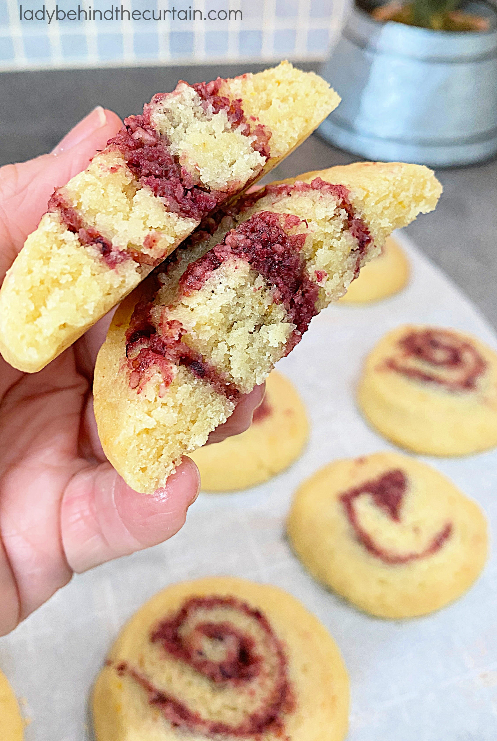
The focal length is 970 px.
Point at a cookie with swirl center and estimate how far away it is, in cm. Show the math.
Pixel: (389, 534)
Endpoints: (292, 504), (484, 564)
Size in the image = sqrt((484 - 292)^2 + (564 - 504)^2) = 201 px
True size ≈ 6.3 cm
Depth = focal length * true size / size in the image = 970 * 6.3 / 201 = 30.4 cm
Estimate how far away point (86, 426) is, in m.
0.268
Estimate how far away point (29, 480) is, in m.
0.251
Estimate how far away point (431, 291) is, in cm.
40.7
